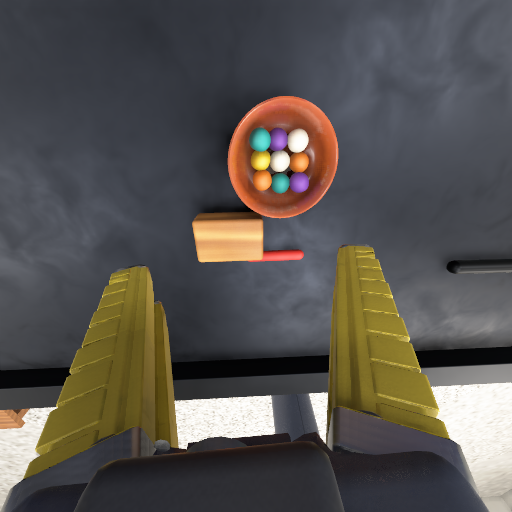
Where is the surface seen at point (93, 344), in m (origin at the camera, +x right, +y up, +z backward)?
(-0.060, -0.033, -0.077)

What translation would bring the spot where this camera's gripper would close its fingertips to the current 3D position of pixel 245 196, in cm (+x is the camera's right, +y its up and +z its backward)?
(-0.6, 8.8, -9.8)

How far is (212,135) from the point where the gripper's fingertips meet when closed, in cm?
19.7

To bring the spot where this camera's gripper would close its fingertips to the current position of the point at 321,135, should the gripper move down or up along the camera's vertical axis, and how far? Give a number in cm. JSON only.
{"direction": "up", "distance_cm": 15.0}

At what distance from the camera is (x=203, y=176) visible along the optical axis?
268 mm

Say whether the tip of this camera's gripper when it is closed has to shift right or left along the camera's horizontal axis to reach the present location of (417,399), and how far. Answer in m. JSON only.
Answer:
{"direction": "right", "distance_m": 0.047}

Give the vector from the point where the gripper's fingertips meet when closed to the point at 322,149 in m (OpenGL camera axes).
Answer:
(0.083, 0.140, -0.092)

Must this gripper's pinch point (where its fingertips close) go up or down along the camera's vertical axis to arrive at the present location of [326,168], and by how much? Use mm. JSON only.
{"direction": "up", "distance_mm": 119}

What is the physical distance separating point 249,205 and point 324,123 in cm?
11.3

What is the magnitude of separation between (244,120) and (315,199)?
0.11 meters

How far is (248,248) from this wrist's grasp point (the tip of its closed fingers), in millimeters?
132

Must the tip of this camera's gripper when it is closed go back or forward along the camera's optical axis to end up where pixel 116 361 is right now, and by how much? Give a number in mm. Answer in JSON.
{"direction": "back", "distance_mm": 76}

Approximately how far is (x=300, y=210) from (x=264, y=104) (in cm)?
11.3

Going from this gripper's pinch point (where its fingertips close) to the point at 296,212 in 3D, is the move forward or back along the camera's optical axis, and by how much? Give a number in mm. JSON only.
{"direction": "forward", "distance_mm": 104}

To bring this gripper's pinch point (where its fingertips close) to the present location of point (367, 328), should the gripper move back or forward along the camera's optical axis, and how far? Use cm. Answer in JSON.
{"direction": "back", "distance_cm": 7.3}

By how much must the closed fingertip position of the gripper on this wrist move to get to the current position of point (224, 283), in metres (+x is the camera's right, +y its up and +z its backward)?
(-0.046, -0.029, -0.202)

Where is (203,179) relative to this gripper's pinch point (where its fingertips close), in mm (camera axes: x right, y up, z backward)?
(-62, 118, -124)

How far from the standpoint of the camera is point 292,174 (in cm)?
26.6

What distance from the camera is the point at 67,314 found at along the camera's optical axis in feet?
1.19

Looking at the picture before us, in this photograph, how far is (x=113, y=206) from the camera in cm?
28.0
